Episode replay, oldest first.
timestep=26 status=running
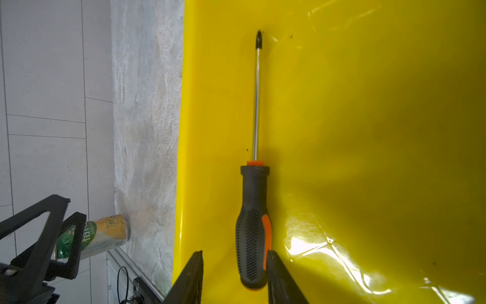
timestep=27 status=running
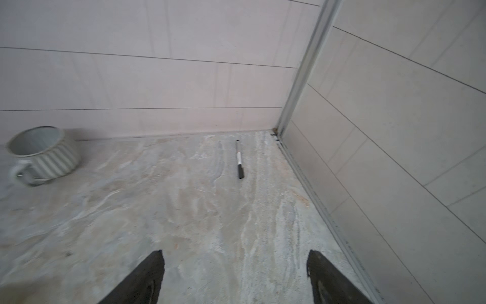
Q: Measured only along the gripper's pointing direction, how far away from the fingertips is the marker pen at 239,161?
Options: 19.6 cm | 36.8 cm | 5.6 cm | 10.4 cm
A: 36.8 cm
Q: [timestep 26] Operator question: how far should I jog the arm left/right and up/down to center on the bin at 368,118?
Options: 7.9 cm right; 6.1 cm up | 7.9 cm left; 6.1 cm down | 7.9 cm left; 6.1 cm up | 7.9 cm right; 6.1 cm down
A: 7.9 cm right; 6.1 cm up
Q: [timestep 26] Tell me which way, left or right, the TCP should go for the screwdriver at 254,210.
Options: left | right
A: right
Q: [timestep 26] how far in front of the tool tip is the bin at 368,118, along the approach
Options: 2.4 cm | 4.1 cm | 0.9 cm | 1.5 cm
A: 4.1 cm
